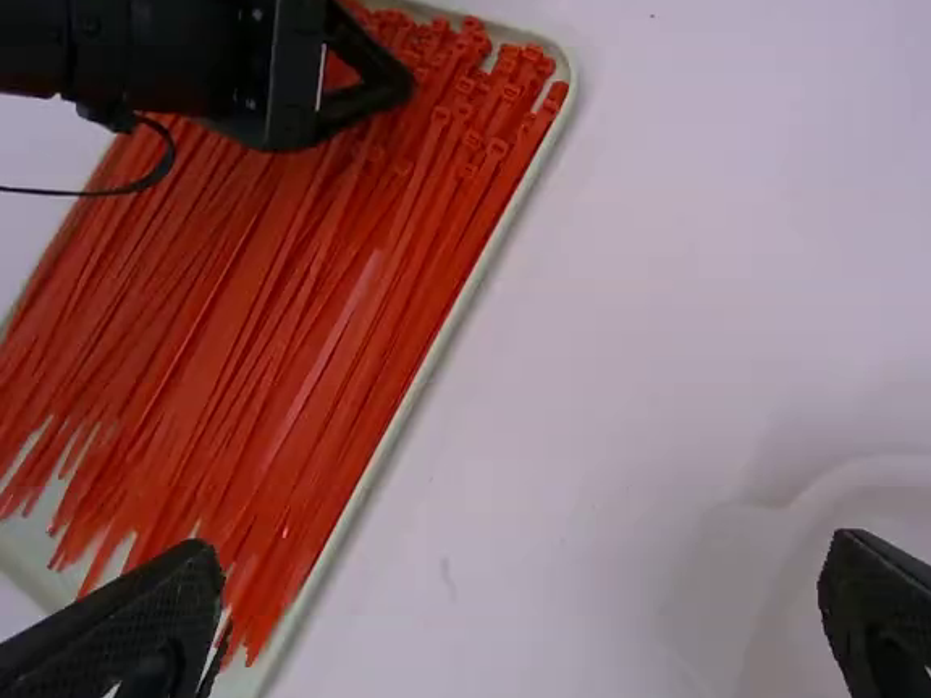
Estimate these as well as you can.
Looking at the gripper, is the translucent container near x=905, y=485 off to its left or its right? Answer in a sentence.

With the gripper as reference, the translucent container near x=905, y=485 sits to the right.

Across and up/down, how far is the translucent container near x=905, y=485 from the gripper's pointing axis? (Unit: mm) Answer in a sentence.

The in-plane displacement from the gripper axis to the translucent container near x=905, y=485 amounts to 128 millimetres right and 63 millimetres down.

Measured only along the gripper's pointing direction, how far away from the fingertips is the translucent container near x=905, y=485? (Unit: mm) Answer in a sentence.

The axial distance from the jaws to the translucent container near x=905, y=485 is 98 millimetres.

